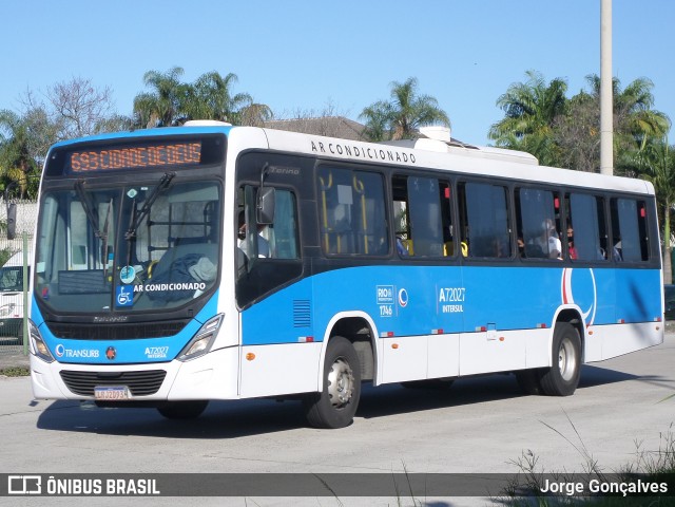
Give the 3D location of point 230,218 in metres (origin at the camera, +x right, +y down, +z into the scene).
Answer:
(-1.09, -0.36, 12.00)

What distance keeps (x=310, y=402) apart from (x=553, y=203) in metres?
6.51

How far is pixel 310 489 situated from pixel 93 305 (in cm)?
390

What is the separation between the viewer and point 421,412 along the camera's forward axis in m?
15.5

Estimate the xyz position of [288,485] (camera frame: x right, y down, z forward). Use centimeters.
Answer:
(-40, 191, 971)

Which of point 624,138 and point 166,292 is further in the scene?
point 624,138

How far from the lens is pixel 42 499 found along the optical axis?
921 centimetres

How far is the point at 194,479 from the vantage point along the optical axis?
32.9 ft

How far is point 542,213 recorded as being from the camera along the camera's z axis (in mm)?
17719

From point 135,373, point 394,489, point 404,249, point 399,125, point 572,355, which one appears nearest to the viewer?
point 394,489

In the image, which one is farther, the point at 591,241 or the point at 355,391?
the point at 591,241

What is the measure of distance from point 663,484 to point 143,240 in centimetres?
609

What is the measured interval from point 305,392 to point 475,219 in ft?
15.0

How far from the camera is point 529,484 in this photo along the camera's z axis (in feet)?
28.2

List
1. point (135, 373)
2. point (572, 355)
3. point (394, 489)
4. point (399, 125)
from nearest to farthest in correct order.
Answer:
point (394, 489), point (135, 373), point (572, 355), point (399, 125)

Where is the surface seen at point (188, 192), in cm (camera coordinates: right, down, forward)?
(-155, -63, 1224)

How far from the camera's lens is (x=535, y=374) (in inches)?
701

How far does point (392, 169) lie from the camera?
582 inches

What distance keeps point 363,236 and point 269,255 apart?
190 centimetres

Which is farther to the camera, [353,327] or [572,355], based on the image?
[572,355]

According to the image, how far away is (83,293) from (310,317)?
245cm

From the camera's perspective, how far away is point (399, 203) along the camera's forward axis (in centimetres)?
1478

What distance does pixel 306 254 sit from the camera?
13.0 meters
